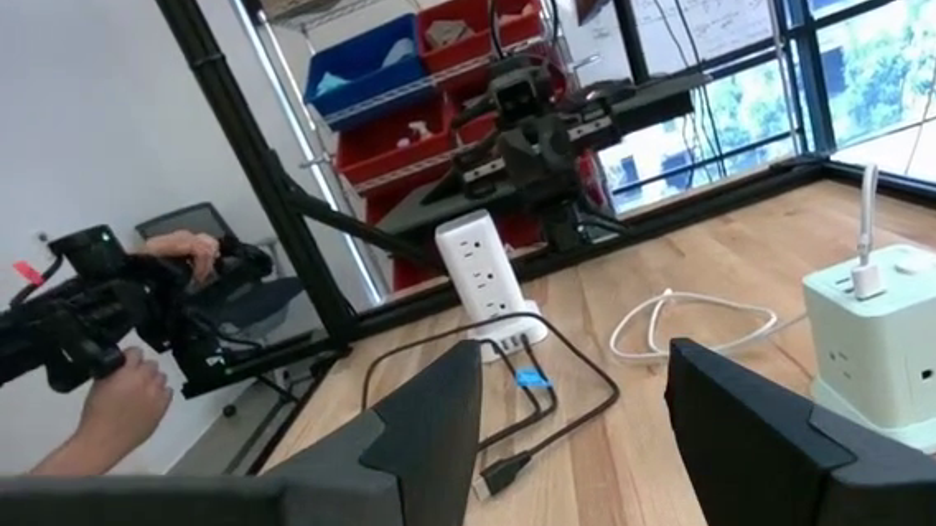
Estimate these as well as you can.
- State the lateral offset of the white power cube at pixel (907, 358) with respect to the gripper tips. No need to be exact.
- 18 centimetres right to line up with the white power cube at pixel (907, 358).
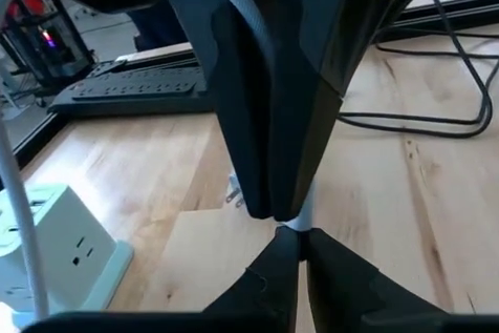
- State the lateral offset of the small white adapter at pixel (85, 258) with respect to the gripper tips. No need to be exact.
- 16 centimetres left to line up with the small white adapter at pixel (85, 258).
